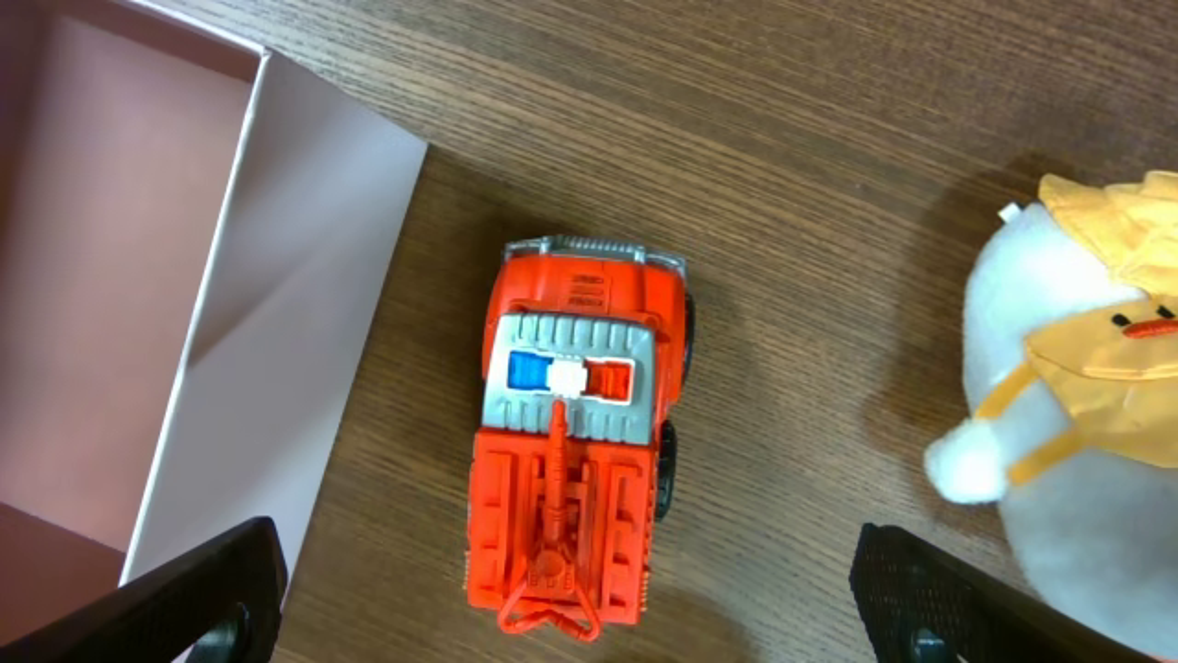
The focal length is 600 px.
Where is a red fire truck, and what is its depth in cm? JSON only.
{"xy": [573, 442], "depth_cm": 14.3}
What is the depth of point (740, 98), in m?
0.197
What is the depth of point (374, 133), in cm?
16.6
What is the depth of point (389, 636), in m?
0.226
